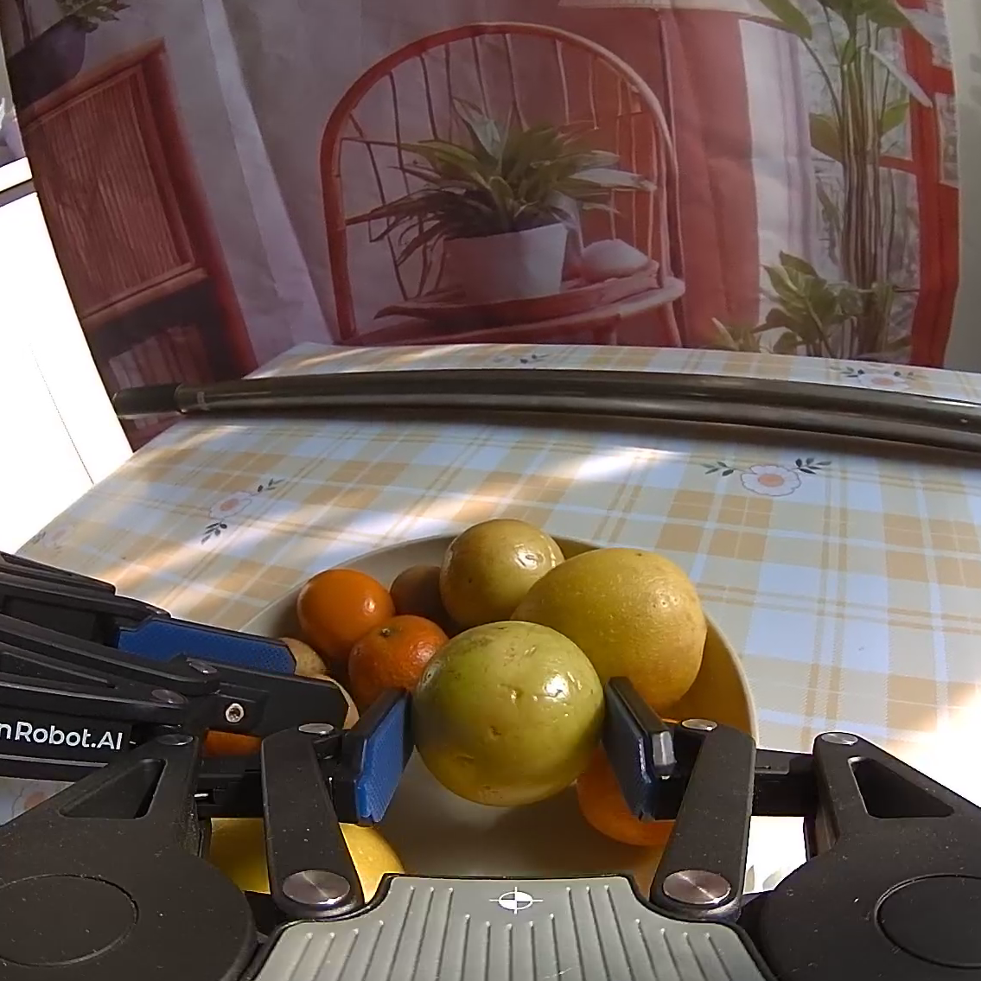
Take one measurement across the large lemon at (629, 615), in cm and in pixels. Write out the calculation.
Real size ≈ 5.3 cm
Endpoints: (558, 566), (700, 664)
Size in the image = √((700 - 558)² + (664 - 566)²) = 173 px
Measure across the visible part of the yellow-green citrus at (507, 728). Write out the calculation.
Real size ≈ 3.9 cm
Endpoints: (507, 621), (507, 807)
Size in the image = 807 - 621 = 186 px
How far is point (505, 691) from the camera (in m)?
0.124
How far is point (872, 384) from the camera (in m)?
0.380
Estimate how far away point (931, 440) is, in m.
0.296
